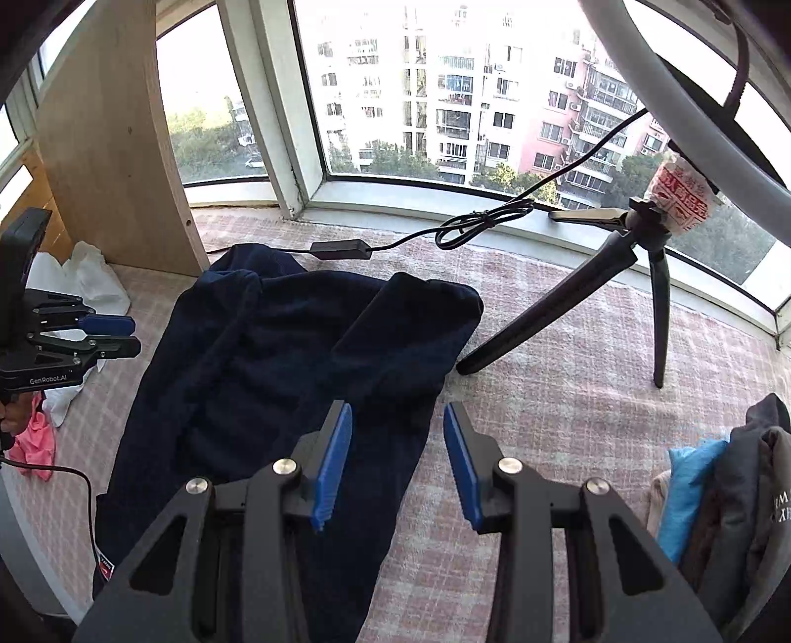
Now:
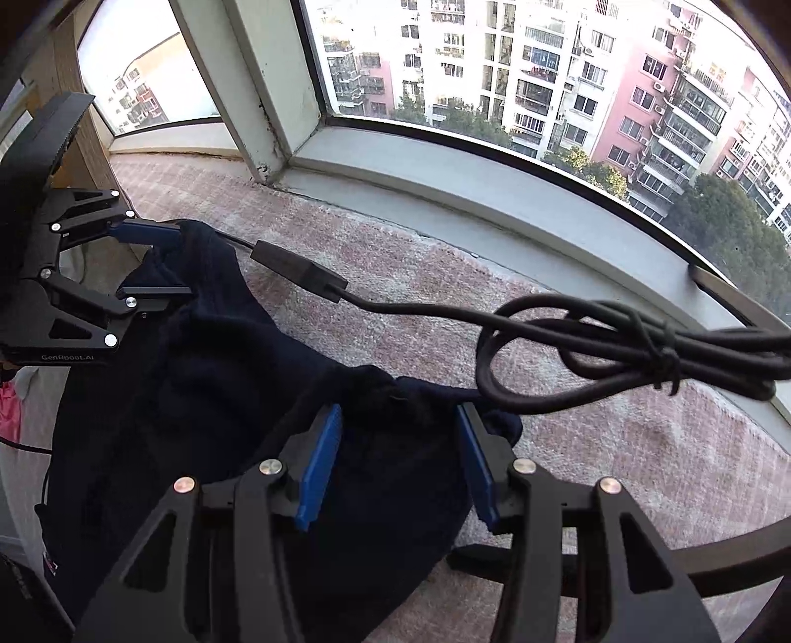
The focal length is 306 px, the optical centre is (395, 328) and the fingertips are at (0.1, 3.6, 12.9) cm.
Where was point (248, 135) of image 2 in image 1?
[284, 187]
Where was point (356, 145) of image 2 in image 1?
[348, 191]
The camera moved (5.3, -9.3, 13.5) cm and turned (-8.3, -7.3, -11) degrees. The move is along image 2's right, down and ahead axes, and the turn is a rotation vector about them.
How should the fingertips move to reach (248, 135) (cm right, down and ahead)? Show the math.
In image 1: (284, 187)
Lens distortion: too large to triangulate
Depth ≈ 17.7 cm
Right of the camera ≈ -11.1 cm
Down from the camera ≈ -14.6 cm
Offset = (right, down, depth) - fingertips = (-11.1, -14.6, 17.7) - (0.1, 3.6, 12.9) = (-11.2, -18.2, 4.8) cm
Would the fingertips close on that exact spot? no
